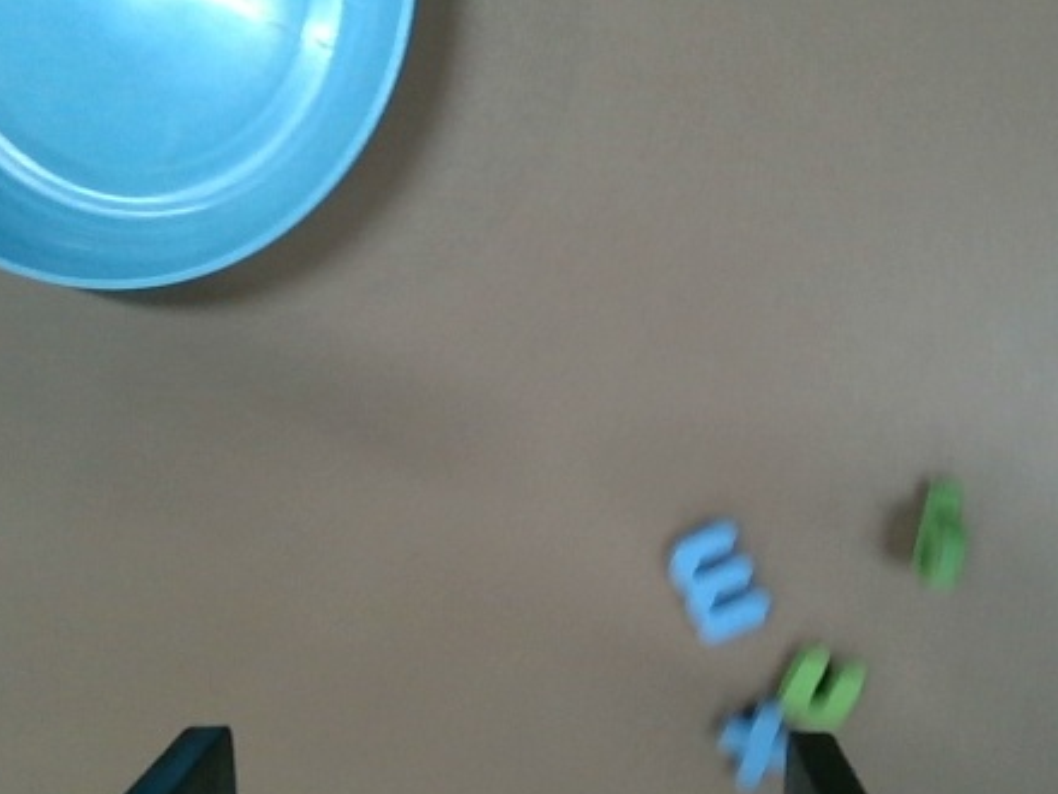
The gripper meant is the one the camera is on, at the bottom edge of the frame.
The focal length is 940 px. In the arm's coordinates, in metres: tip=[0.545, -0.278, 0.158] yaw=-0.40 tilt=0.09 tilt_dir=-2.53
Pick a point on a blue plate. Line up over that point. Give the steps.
Blue plate: at (109, 61)
Going straight down, the gripper lands at: (560, 535)
Offset right in the image ≈ -0.140 m
Offset up in the image ≈ 0.158 m
Image right, in the arm's axes = (cos(yaw), sin(yaw)) = (cos(-0.40), sin(-0.40)) = (0.921, -0.389)
Image up, in the arm's axes = (-sin(yaw), cos(yaw)) = (0.389, 0.921)
Move = offset right × image right + offset up × image up = -0.140 × (0.921, -0.389) + 0.158 × (0.389, 0.921) = (-0.067, 0.200) m
New position = tip + move = (0.545, -0.278) + (-0.067, 0.200) = (0.478, -0.078) m
Length of the move = √((-0.067)² + 0.200²) = 0.211 m
Already lined up (within 0.02 m)? 0.211 ≥ 0.02, so no
